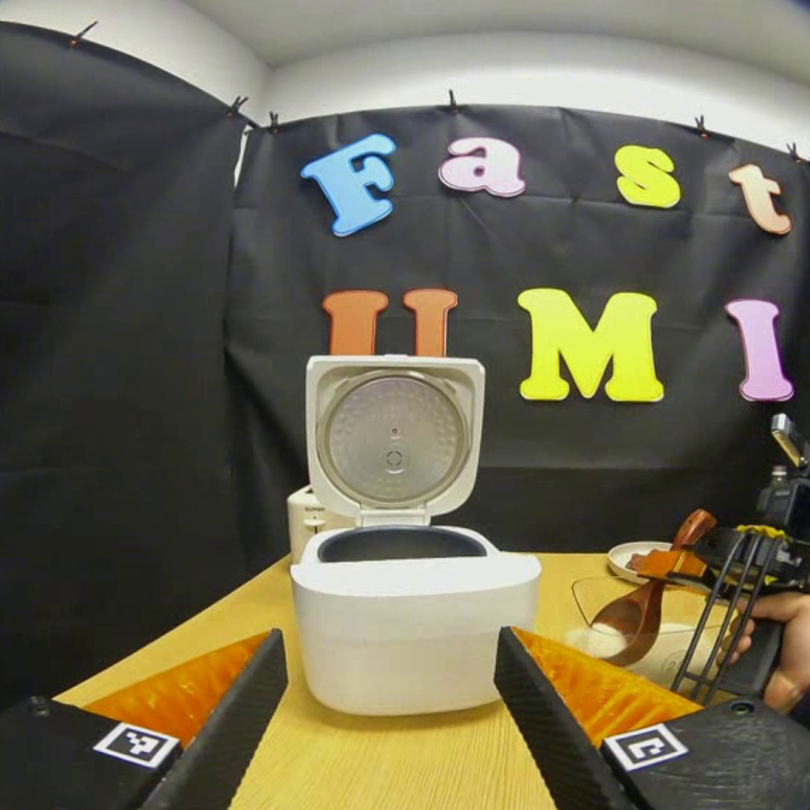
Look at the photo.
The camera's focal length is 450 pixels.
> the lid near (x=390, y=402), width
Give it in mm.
220 millimetres
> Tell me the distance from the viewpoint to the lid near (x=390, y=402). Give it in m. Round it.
0.55 metres
